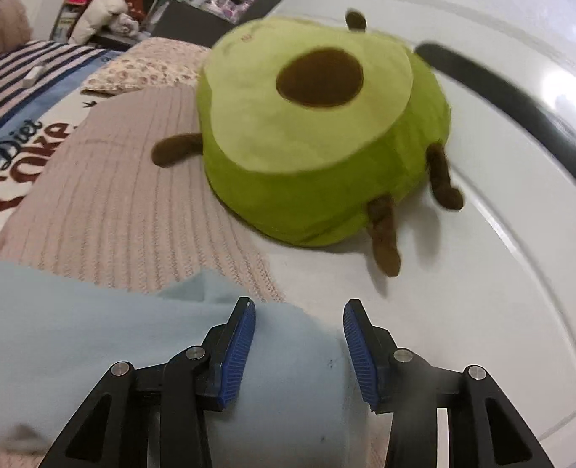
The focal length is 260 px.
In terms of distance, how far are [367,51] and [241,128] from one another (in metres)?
0.16

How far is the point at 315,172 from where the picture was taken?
0.699 feet

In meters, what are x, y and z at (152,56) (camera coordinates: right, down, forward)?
(-0.386, -0.498, 0.526)

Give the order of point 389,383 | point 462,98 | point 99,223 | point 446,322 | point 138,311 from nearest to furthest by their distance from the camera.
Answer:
1. point 389,383
2. point 138,311
3. point 99,223
4. point 446,322
5. point 462,98

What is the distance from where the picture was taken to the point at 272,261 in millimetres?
218

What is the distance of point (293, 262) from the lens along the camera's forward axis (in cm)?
22.6

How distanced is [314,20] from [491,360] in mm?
826

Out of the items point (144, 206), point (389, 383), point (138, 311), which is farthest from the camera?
point (144, 206)

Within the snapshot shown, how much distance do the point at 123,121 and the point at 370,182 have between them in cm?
29.2

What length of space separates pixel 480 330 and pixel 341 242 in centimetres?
17.9

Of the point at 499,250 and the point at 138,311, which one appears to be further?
the point at 499,250

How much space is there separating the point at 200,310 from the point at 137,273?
0.05 m

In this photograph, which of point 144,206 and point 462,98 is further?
point 462,98

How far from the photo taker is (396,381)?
0.07 m

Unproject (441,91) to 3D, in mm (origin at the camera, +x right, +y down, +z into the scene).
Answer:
(174, -165, 224)

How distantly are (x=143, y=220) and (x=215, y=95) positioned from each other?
16.5cm

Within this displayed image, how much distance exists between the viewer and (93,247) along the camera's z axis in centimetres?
14.7

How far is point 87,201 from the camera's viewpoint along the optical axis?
0.17 m

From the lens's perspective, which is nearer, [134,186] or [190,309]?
[190,309]

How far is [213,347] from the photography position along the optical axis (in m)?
0.09

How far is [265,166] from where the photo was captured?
0.721 feet

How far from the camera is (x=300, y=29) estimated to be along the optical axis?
246mm

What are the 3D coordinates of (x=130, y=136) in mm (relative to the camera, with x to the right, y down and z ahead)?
(-178, -110, 238)
